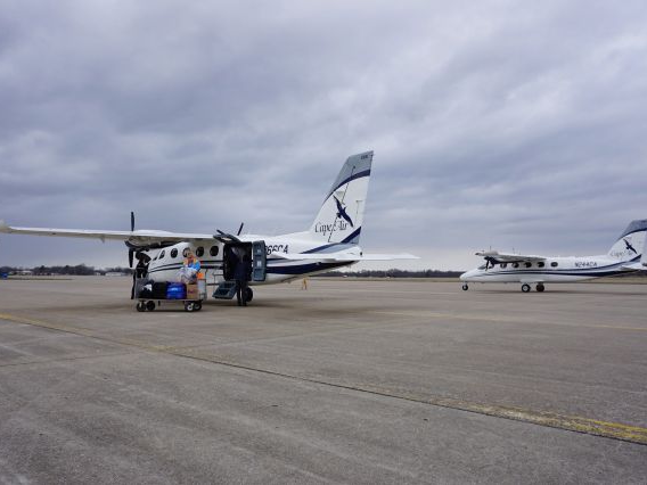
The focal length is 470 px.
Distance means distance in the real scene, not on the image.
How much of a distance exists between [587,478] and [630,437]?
1.22 meters

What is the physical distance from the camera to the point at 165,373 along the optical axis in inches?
273

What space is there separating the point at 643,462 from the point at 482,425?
1.34 metres

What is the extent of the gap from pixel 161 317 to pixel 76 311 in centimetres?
441

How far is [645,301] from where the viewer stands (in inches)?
980

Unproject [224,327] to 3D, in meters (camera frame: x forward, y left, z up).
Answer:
(12.74, 2.65, -2.28)

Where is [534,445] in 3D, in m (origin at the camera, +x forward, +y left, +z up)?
(4.12, -1.83, -1.76)

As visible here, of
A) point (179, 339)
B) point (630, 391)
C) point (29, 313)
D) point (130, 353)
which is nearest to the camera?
point (630, 391)

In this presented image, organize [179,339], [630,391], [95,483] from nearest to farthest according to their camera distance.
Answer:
[95,483] → [630,391] → [179,339]

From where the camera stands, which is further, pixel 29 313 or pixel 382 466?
pixel 29 313

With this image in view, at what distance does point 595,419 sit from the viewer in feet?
15.9

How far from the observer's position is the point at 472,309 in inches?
763

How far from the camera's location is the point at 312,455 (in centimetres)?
388

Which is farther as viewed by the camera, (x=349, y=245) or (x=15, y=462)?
(x=349, y=245)

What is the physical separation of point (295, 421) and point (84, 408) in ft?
7.85

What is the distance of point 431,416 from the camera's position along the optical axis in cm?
498

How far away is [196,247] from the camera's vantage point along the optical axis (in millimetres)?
22002

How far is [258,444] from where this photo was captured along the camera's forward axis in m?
4.14

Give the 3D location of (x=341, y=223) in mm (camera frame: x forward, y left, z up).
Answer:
(19254, -713, 759)

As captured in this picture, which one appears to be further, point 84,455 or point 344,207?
point 344,207

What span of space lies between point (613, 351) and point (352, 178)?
1177 centimetres

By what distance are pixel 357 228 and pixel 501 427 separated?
47.8 ft

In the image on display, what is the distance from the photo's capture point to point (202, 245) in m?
21.8
